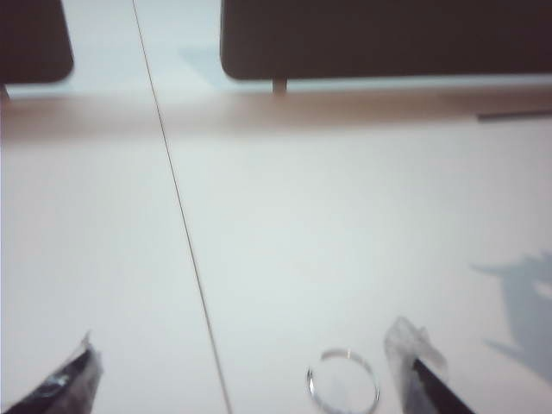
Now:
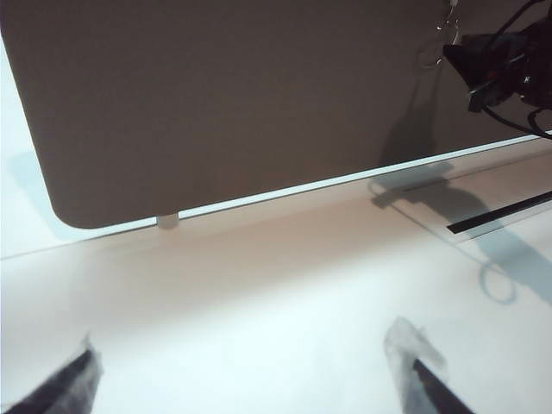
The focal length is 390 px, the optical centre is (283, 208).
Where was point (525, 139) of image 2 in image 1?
out of view
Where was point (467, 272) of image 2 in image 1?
[484, 142]
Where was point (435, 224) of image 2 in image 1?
[468, 117]
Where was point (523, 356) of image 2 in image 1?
[513, 182]
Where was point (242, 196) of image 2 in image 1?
[330, 78]
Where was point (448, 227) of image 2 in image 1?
[479, 115]
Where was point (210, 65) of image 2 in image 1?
out of view
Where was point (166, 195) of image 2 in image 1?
[284, 65]
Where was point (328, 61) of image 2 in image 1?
out of view
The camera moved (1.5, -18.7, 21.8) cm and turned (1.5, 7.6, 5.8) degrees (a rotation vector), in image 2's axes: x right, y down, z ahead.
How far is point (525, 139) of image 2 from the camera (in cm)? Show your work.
In image 1: out of view, so can't triangulate
Depth: about 73.8 cm
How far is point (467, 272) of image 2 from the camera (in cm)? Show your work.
In image 1: (484, 142)
Lens distortion: small
Corrected for the turn = (484, 142) rotated by (-1.5, -7.6, -5.8) degrees = (415, 140)
Shift in y = 140 - 272 = -132 px
Pixels from centre = 140 - 208 = -68 px
Depth = (focal length * move down - pixels from centre * move ahead) / shift = (390 * (-18.7) - (-68) * 21.8) / (-132) = (-7293 - (-1482.4)) / (-132) = -5810.6 / (-132) = 44.0 cm
